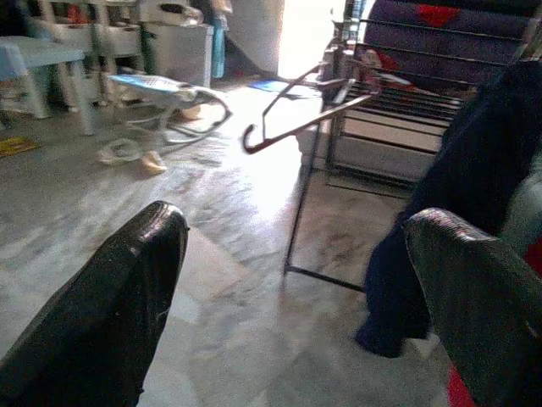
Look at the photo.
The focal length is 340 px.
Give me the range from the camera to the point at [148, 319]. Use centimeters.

7.5 cm

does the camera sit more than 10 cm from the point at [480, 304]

No

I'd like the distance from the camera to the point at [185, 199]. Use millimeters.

1382 mm

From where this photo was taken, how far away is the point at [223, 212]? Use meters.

1.335 m

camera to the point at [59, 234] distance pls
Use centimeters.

113.9 cm

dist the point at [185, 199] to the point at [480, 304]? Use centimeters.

136.8 cm

